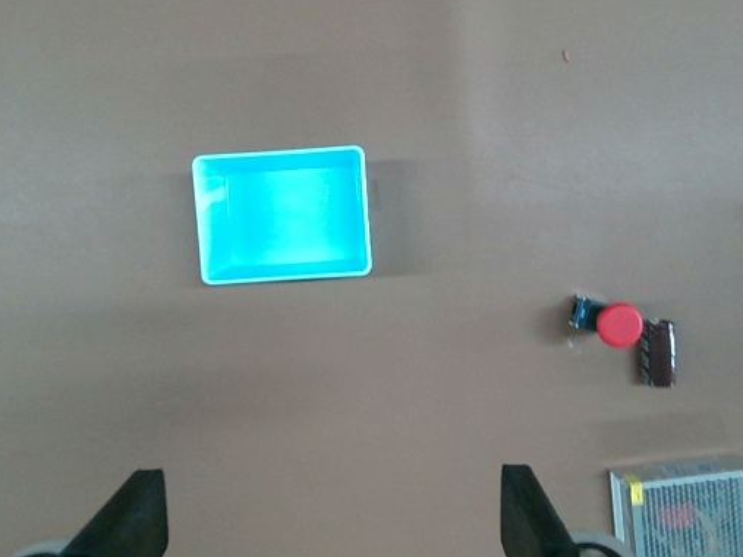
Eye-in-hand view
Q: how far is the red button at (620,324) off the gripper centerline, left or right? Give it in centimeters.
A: Something like 21.7 centimeters to the right.
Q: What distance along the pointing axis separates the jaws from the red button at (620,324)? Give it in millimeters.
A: 309 millimeters from the fingertips.
